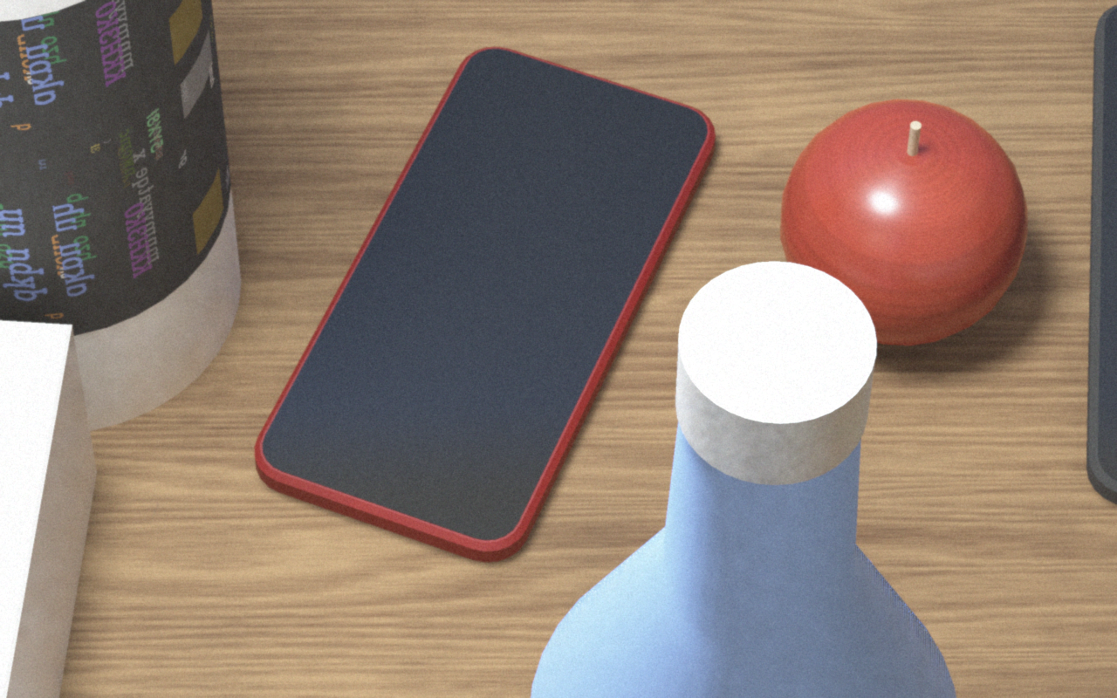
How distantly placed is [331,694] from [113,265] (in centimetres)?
11.1

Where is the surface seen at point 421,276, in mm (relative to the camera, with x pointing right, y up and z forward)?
(-34, 18, 958)

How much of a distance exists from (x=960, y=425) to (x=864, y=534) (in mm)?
40

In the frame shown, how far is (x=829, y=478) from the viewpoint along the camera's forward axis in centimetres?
59.8

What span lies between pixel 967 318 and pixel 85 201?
21.6cm

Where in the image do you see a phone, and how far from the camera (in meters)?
(486,304), 0.953 meters

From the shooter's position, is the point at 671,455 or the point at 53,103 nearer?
the point at 53,103

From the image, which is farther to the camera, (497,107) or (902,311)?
(497,107)

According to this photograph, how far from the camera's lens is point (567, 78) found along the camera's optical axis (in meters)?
0.995

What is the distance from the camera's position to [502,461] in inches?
36.47

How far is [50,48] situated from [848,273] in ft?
0.680

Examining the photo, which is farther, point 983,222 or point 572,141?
point 572,141

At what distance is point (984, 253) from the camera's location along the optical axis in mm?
921

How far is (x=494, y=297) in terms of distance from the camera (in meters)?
0.954

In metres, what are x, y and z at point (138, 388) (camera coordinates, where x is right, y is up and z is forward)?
(-0.102, -0.010, 0.935)

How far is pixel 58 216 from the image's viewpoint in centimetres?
87.1

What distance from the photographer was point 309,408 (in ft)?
3.067

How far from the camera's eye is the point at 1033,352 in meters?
0.956
